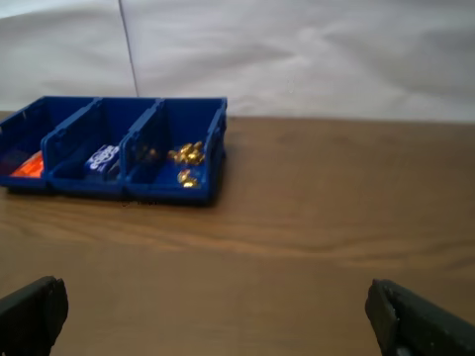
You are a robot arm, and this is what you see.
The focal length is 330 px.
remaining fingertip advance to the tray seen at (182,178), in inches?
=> 11.7 in
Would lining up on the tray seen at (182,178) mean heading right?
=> no
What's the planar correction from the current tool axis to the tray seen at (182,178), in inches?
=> left 2.1 in, then down 4.8 in
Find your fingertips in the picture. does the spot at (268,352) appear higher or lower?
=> lower
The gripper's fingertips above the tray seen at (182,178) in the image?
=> no
